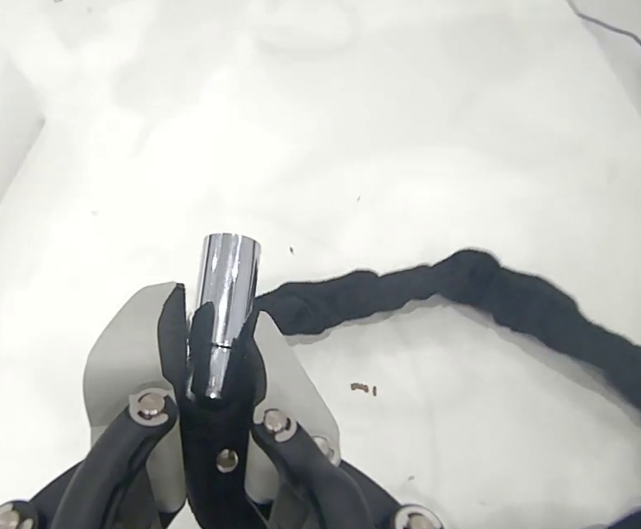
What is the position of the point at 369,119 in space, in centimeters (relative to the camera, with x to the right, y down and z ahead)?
(2.7, -8.6, 26.2)

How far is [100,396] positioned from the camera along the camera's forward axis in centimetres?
7.7

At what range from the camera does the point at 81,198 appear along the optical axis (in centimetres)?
20.8

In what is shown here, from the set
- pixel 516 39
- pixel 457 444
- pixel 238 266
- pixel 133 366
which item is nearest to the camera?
pixel 133 366

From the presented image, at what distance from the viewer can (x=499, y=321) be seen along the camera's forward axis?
213 mm

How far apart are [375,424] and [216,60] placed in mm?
243

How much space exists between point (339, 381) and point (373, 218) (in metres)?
0.091

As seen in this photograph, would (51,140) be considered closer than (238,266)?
No

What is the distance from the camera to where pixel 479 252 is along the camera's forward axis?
0.218 meters

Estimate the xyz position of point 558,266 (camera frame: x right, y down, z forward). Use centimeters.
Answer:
(12.0, 0.2, 23.4)

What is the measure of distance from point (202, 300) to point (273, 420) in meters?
0.043

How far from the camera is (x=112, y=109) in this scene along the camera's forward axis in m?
0.239

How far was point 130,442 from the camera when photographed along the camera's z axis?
0.066m

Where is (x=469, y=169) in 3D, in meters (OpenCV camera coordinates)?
(0.081, -0.052, 0.255)

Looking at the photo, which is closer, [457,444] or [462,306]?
[457,444]

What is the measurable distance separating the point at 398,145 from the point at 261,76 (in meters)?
0.097

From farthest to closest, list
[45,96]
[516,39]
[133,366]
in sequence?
[516,39]
[45,96]
[133,366]

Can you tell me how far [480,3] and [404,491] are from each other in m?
0.325

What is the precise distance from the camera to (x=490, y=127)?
0.272 metres

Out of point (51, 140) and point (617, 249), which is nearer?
point (51, 140)

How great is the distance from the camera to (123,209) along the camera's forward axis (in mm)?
209

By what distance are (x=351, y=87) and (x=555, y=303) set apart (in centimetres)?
16.8

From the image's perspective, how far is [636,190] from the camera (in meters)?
0.265
